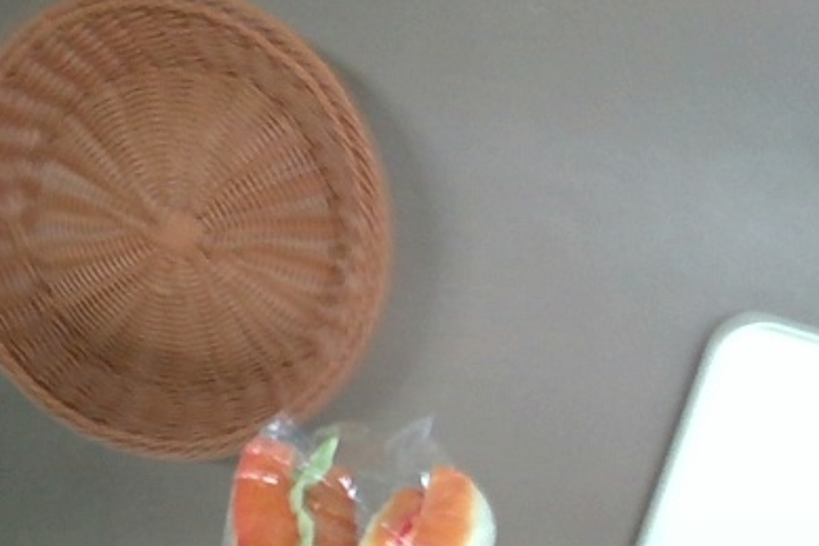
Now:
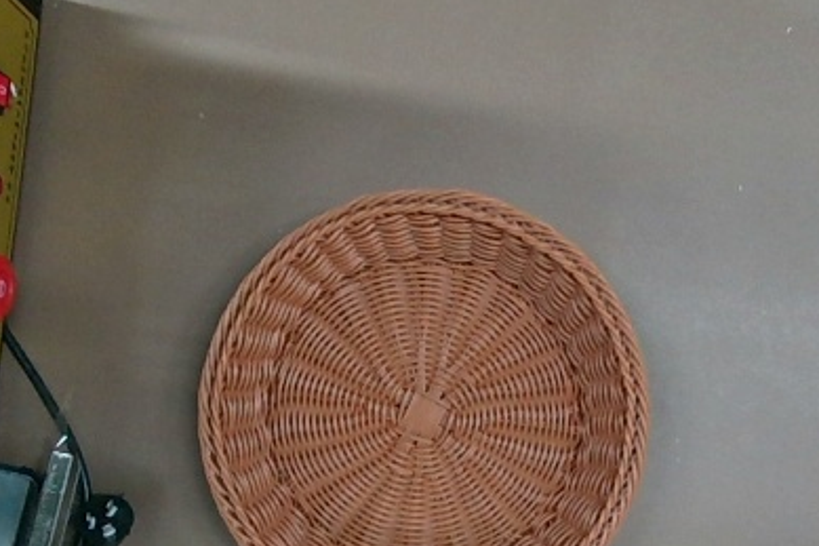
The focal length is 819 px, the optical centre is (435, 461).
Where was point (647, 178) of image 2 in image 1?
out of view
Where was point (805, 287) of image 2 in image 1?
[597, 130]
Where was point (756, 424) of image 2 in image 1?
[532, 275]
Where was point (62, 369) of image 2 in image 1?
out of view
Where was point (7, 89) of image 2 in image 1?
out of view
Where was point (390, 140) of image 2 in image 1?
out of view
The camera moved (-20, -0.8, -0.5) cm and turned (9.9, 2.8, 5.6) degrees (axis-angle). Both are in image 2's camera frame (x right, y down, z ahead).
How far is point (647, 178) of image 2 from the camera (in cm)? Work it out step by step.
In image 1: out of view, so can't triangulate
Estimated depth ≈ 56.8 cm
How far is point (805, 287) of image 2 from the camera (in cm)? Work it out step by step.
In image 1: (597, 130)
Lens distortion: small
With the camera's turn undone = (597, 130) rotated by (-9.9, -2.8, -5.6) degrees = (524, 276)
Shift in x = 524 - 805 = -281 px
Pixels from centre = 524 - 435 = 89 px
Depth = (focal length × move right - pixels from centre × move ahead) / shift = (819 × (-20) - 89 × (-0.5)) / (-281) = (-16380 - (-44.5)) / (-281) = -16335.5 / (-281) = 58.1 cm
